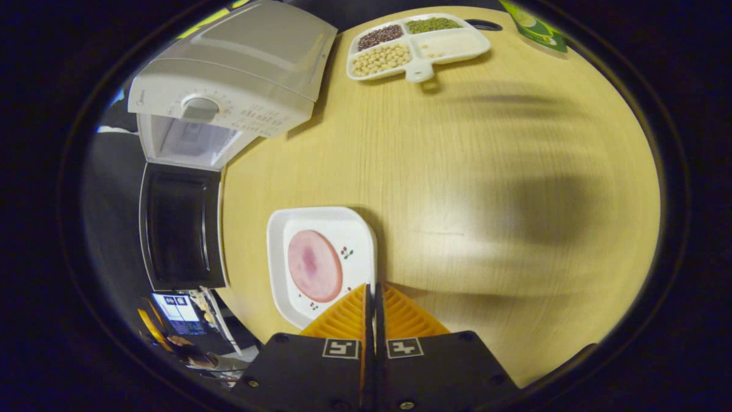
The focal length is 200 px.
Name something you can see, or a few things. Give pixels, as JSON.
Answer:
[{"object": "white square plate", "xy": [356, 227]}, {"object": "microwave", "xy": [244, 59]}]

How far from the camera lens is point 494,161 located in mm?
110

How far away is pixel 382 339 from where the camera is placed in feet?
0.238

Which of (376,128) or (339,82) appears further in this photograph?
(339,82)

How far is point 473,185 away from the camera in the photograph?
0.118 m

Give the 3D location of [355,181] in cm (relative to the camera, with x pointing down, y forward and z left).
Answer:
(-2.5, 17.4, 1.0)

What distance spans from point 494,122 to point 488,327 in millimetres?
176

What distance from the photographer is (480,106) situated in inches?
4.44

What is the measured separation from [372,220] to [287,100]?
0.164 m

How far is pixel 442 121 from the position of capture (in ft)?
0.430

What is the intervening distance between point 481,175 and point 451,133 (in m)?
0.043

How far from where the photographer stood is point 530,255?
0.091 meters

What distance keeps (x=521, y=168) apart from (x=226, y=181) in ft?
1.840

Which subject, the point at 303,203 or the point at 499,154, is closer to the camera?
the point at 499,154

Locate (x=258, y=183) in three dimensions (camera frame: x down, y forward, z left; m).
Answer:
(-0.042, 0.286, 0.179)

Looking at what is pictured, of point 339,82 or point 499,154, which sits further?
point 339,82

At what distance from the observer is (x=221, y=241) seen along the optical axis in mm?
418

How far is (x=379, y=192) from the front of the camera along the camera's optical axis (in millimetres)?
159
